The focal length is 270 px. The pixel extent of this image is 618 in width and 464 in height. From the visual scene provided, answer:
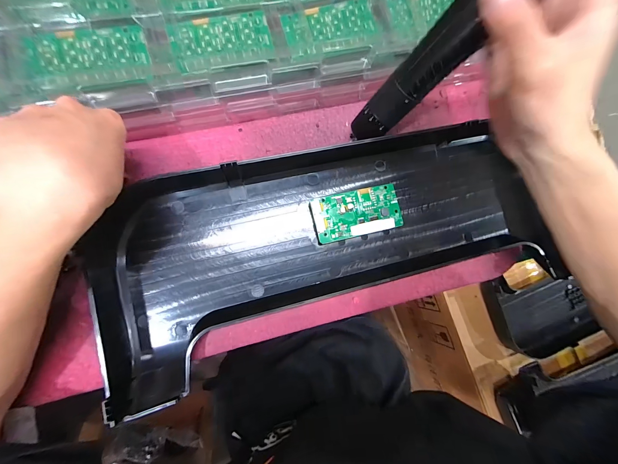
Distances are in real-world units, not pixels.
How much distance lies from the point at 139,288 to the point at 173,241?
5.2cm

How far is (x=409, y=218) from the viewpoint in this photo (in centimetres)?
30.2

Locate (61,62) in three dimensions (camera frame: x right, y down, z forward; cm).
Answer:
(-21.4, -14.7, 23.3)

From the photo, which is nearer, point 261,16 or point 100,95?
point 100,95

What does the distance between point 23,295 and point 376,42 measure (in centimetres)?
36.8

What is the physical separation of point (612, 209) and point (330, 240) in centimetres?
21.0

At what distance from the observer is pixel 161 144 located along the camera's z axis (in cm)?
27.6

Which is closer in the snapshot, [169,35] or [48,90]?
[48,90]

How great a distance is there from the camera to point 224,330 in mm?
264

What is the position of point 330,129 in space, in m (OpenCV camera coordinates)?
(0.024, -0.117, 0.307)

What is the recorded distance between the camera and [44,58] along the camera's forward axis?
0.230 m

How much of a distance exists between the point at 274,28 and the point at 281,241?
0.212 m

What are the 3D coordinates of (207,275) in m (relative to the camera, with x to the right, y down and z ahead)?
(-0.099, 0.043, 0.263)

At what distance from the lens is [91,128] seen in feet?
0.581

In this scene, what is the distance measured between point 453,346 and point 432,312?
7.9cm

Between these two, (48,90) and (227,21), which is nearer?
(48,90)

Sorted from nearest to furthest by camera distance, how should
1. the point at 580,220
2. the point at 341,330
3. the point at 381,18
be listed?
the point at 580,220, the point at 381,18, the point at 341,330

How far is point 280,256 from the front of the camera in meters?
0.277

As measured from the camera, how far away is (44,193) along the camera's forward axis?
0.490 ft

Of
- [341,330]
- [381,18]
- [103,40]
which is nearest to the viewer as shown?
[103,40]

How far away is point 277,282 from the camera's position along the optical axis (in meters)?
0.274

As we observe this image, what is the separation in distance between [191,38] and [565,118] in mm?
309

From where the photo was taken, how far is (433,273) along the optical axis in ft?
0.989
